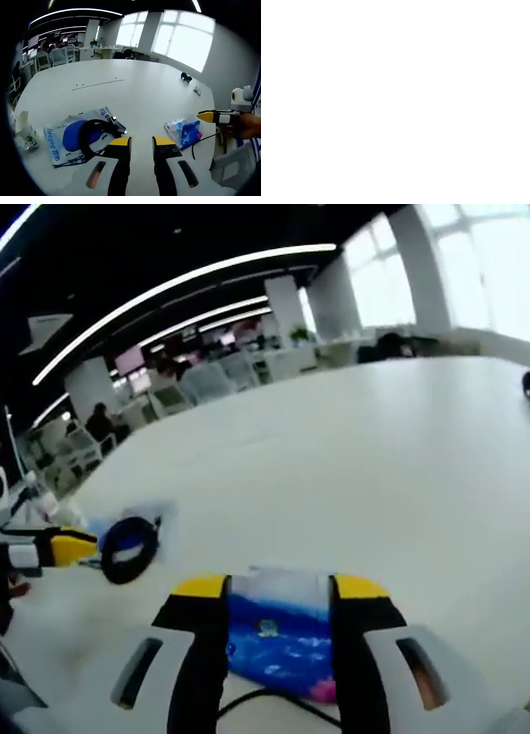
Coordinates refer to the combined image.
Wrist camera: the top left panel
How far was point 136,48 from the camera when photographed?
294.5 centimetres

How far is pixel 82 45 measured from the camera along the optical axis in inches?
140.58

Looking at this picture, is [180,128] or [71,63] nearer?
[180,128]

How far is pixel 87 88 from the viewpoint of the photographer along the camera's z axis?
33.7 cm

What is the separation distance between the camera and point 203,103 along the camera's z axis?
0.533 m

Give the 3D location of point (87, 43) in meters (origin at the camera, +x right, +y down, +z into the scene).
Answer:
(-3.080, -3.408, 3.558)

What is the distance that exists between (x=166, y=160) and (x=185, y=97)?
0.542 m

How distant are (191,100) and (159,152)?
1.818 ft

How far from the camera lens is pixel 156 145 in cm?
8.3

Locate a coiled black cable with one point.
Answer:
(93, 130)

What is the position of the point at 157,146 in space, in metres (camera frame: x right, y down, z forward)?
(0.020, 0.048, 0.081)

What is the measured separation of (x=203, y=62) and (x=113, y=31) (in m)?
4.625

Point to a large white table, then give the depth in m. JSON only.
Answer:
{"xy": [134, 88], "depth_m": 0.434}

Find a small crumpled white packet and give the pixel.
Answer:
[25, 132]

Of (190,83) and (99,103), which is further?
(190,83)

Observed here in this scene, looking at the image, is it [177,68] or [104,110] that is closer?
[104,110]

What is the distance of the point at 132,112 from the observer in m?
0.289

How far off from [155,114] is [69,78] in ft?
1.611

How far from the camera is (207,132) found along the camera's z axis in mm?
279

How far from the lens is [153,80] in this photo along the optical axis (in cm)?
60.6
